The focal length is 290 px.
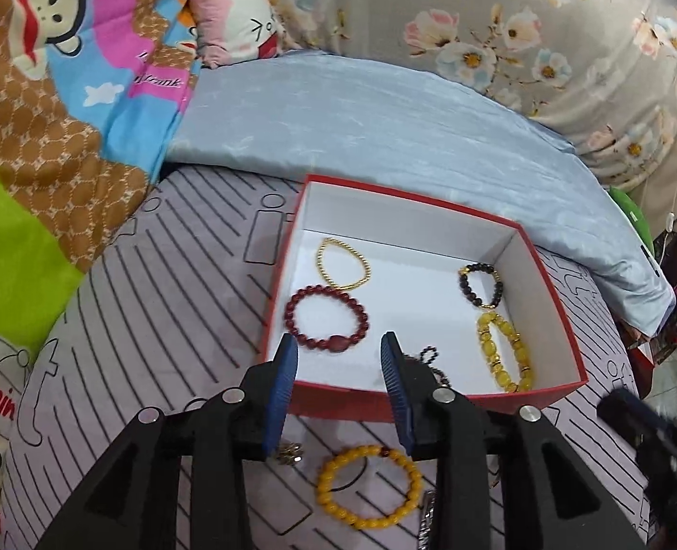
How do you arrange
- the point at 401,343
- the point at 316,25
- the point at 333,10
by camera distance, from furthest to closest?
the point at 316,25 > the point at 333,10 > the point at 401,343

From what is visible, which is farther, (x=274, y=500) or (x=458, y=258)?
(x=458, y=258)

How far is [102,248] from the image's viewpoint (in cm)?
25.0

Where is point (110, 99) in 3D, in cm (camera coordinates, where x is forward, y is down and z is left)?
(24.8, -22.9, 30.5)

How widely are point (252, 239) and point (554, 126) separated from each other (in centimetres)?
121.7

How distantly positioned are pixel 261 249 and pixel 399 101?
54.0cm

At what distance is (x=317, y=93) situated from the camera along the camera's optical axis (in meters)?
0.502

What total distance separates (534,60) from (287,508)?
1.277 metres

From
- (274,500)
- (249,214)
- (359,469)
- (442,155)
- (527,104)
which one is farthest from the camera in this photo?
(527,104)

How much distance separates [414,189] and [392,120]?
0.234 meters

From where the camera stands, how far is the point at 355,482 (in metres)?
0.152

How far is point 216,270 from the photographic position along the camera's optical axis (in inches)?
9.35

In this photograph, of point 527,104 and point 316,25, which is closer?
point 316,25

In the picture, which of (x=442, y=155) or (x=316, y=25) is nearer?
(x=442, y=155)

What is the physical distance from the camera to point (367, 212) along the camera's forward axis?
0.887ft

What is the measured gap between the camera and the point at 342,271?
0.862 feet

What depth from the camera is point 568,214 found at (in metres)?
0.414

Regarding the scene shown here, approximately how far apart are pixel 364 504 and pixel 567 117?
1.308m

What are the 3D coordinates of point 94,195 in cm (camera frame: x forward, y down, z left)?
(25.6, -9.4, 29.9)

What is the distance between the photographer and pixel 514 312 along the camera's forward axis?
0.262 m

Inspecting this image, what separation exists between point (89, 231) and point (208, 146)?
0.182 m

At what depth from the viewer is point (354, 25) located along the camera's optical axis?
726 millimetres

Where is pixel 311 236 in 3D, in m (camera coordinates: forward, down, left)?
(0.284, -0.038, 0.027)
